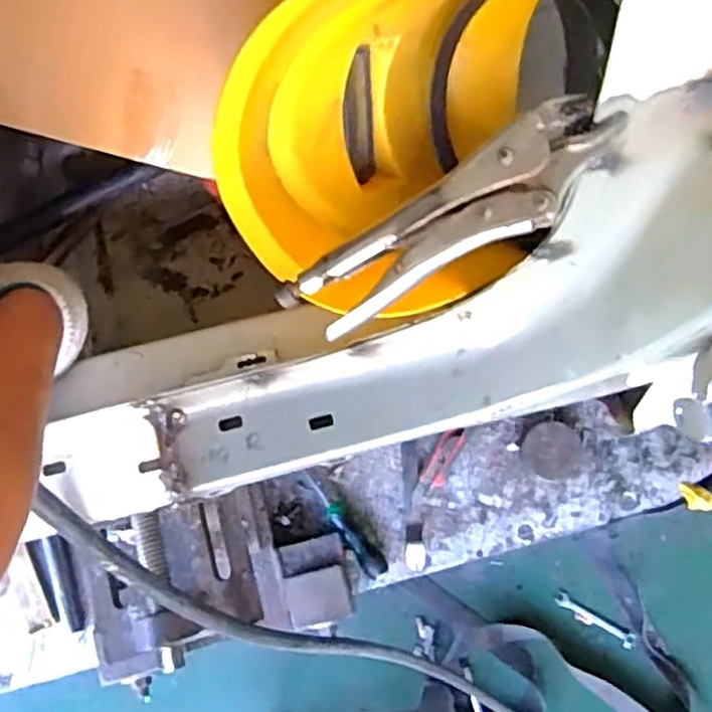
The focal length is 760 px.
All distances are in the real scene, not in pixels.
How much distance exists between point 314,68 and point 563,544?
1235 millimetres

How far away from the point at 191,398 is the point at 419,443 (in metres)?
0.501

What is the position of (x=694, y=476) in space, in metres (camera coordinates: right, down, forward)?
(0.463, 0.164, 1.036)

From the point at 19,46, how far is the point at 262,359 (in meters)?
0.315

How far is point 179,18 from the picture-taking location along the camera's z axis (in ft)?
1.974

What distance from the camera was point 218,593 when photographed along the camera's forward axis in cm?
79.5

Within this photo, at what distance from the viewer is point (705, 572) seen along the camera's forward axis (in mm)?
1496

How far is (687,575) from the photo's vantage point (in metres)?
1.505

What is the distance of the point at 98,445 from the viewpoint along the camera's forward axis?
0.626 metres

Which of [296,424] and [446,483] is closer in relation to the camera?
[296,424]

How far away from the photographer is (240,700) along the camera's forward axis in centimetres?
154.9

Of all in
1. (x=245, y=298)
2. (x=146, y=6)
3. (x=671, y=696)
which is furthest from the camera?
(x=671, y=696)

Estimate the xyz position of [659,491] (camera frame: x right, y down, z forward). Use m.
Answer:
(0.418, 0.186, 1.043)

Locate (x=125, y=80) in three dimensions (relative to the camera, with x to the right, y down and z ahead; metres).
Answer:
(-0.188, -0.224, 0.616)

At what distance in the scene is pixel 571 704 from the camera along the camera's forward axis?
56.68 inches

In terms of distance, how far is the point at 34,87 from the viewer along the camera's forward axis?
61.1cm

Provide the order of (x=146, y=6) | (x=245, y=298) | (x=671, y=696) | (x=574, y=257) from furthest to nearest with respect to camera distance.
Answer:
(x=671, y=696) → (x=245, y=298) → (x=146, y=6) → (x=574, y=257)

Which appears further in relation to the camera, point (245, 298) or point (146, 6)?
point (245, 298)

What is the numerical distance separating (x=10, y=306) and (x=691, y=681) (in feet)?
4.732

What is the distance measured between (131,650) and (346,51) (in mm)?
625

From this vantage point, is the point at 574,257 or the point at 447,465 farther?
the point at 447,465

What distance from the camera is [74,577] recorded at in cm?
101.7

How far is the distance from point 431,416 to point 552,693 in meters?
1.076
